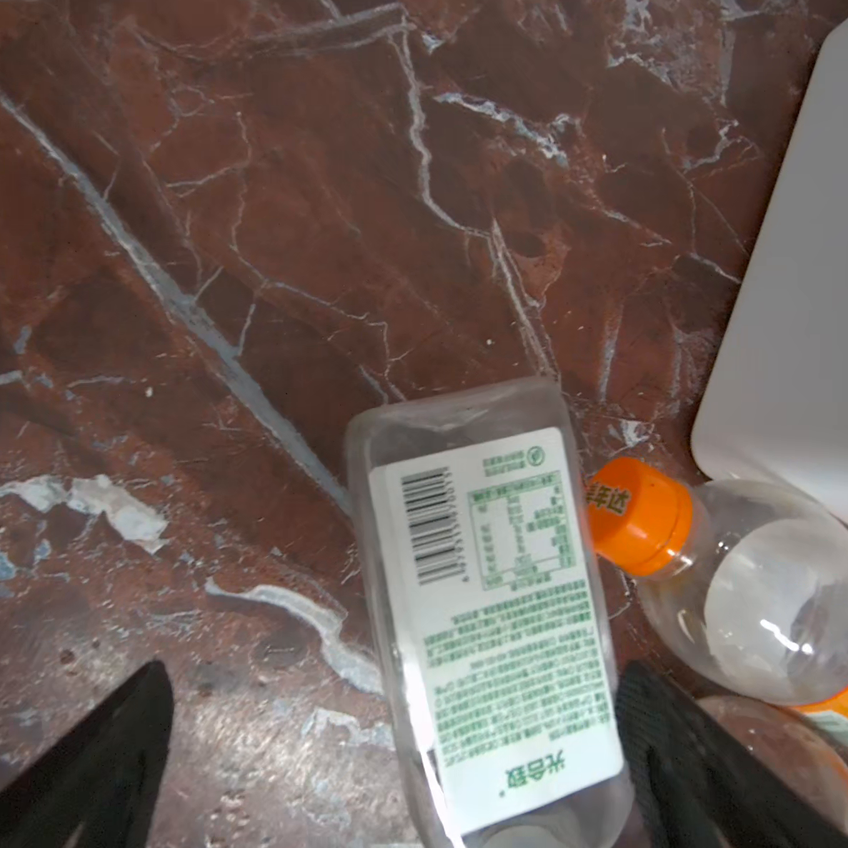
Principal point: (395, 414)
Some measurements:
(1) Using camera axes x right, y down, z forward, what displacement in cm would take the gripper's fingertips to the orange-capped bottle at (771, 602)?
Solution: (10.9, -0.1, 4.4)
(2) To reach the white label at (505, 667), what x, y, z offset in cm should be added to the fingertip position? Axes are the camera's: x right, y down, z forward.
Solution: (3.1, 1.3, 3.7)
